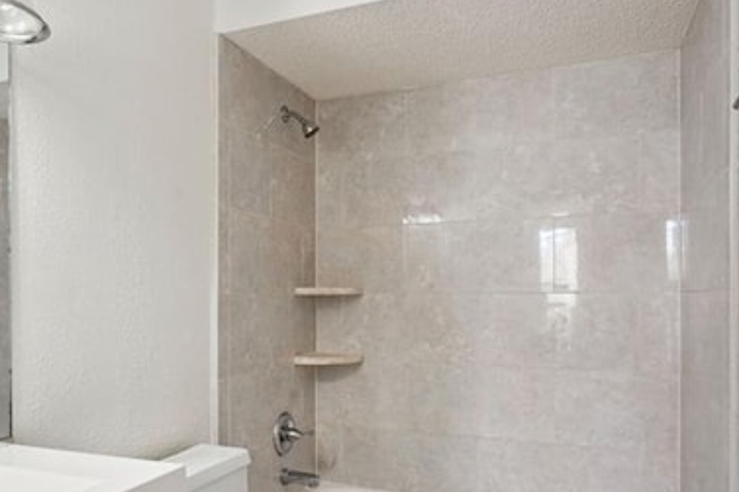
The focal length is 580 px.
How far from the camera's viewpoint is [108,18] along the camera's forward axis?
1.62 metres

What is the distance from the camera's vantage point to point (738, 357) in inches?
59.2

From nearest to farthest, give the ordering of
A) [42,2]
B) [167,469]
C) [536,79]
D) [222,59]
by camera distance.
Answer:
[167,469] < [42,2] < [222,59] < [536,79]

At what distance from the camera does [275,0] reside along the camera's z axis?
2051 mm

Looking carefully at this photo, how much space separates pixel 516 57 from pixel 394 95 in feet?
1.90

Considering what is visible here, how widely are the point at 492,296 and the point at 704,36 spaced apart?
115 cm

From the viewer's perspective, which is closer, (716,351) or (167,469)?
(167,469)

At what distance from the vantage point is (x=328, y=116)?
2848mm

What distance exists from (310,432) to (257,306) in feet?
2.19

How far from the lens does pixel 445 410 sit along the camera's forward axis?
255 cm

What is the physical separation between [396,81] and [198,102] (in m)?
0.97

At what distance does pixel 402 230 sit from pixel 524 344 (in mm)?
729

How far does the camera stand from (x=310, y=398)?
2.67 meters

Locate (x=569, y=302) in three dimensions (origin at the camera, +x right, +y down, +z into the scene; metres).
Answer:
(0.81, 0.24, 2.43)

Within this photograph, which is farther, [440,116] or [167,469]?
[440,116]

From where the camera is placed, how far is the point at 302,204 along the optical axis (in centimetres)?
270

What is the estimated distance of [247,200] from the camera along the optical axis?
2245mm

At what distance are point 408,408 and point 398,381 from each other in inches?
5.2

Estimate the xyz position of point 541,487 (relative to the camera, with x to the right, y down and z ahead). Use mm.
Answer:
(712, 1009, 2393)

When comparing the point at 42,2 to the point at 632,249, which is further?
the point at 632,249

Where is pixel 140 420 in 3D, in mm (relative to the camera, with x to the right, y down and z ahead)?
(-686, 521, 1630)

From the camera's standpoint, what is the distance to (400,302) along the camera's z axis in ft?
8.73

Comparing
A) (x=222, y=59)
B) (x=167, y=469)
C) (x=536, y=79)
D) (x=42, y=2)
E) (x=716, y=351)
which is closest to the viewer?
(x=167, y=469)
